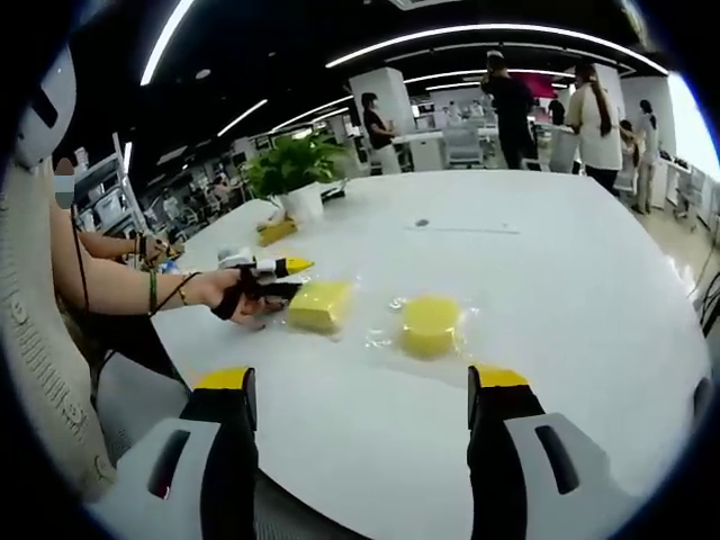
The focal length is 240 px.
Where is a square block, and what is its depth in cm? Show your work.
Position in the image: (317, 304)
Edges: (289, 307), (348, 307)
Span in pixels = 348 - 289 = 59 px
Physical span ~ 9.6 cm
Distance from the camera = focal length * physical span / span in pixels = 240 * 9.6 / 59 = 39.1 cm
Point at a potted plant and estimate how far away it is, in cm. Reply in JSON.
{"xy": [287, 169], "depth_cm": 64.4}
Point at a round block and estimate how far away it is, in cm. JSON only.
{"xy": [430, 324], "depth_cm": 27.2}
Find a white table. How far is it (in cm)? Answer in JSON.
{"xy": [563, 293], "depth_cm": 27.2}
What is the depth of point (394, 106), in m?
4.372
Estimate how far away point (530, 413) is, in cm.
5.7
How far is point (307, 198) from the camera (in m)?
0.789
